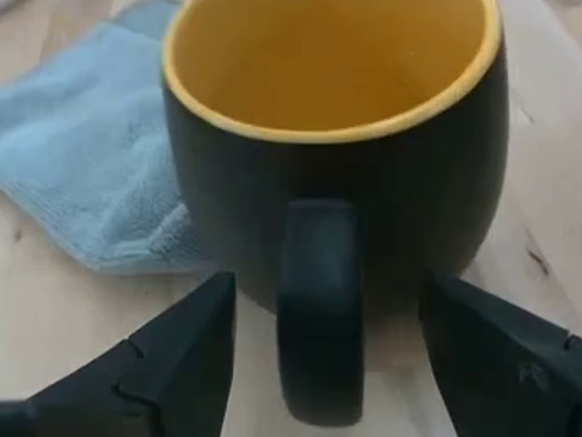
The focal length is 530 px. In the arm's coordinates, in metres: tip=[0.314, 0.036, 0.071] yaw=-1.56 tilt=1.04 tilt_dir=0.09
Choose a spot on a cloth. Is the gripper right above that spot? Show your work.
Cloth: at (76, 150)
Spot straight below the gripper: (329, 291)
Error right in the image ~ -0.117 m
Error up in the image ~ 0.120 m
Image right, in the arm's axes = (cos(yaw), sin(yaw)) = (cos(-1.56), sin(-1.56)) = (0.011, -1.000)
Image up, in the arm's axes = (-sin(yaw), cos(yaw)) = (1.000, 0.011)
Move = error right * image right + error up * image up = -0.117 * (0.011, -1.000) + 0.120 * (1.000, 0.011) = (0.119, 0.118) m
New position = tip + move = (0.314, 0.036) + (0.119, 0.118) = (0.433, 0.154) m
Length of the move = sqrt(0.119**2 + 0.118**2) = 0.168 m
Lined up (within 0.02 m)? 0.168 >= 0.02, so no
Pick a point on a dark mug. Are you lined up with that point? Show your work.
Dark mug: at (341, 150)
Spot straight below the gripper: (329, 291)
Error right in the image ~ 0.005 m
Error up in the image ~ 0.024 m
Image right, in the arm's axes = (cos(yaw), sin(yaw)) = (cos(-1.56), sin(-1.56)) = (0.011, -1.000)
Image up, in the arm's axes = (-sin(yaw), cos(yaw)) = (1.000, 0.011)
Move = error right * image right + error up * image up = 0.005 * (0.011, -1.000) + 0.024 * (1.000, 0.011) = (0.024, -0.005) m
New position = tip + move = (0.314, 0.036) + (0.024, -0.005) = (0.338, 0.031) m
Length of the move = sqrt(0.024**2 + (-0.005)**2) = 0.025 m
Lined up (within 0.02 m)? 0.025 >= 0.02, so no
